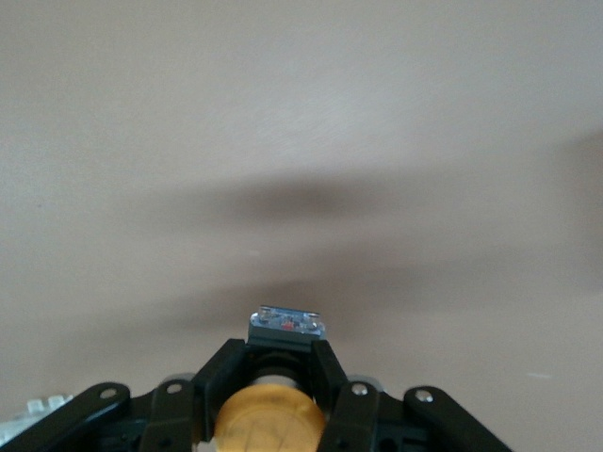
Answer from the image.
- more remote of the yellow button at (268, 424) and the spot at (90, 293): The spot at (90, 293)
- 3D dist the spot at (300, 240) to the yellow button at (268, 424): 14.4cm
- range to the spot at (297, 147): 24.1cm
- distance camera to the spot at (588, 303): 25.6cm
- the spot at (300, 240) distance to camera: 25.1cm
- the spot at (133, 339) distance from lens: 26.6cm
